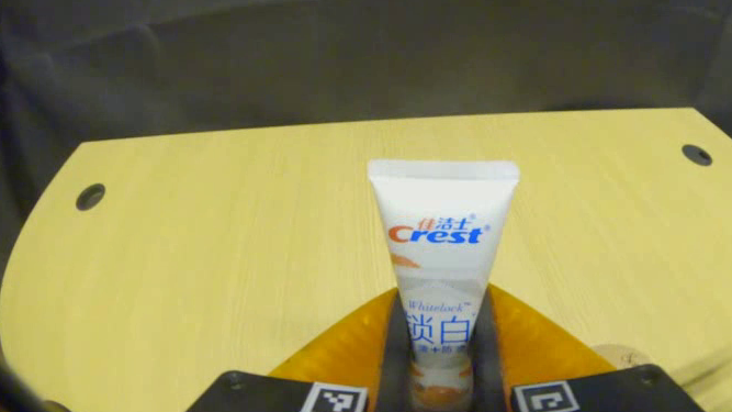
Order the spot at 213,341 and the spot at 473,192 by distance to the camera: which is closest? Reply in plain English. It looks like the spot at 473,192 is nearer.
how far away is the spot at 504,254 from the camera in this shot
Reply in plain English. Maybe 30.8 cm.
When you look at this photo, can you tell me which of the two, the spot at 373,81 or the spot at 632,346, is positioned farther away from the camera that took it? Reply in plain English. The spot at 373,81 is farther.
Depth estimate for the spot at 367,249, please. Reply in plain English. Approximately 33.1 cm.
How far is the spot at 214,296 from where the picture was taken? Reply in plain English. Roughly 30.2 cm.
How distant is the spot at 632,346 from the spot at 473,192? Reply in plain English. It comes to 26.2 cm.
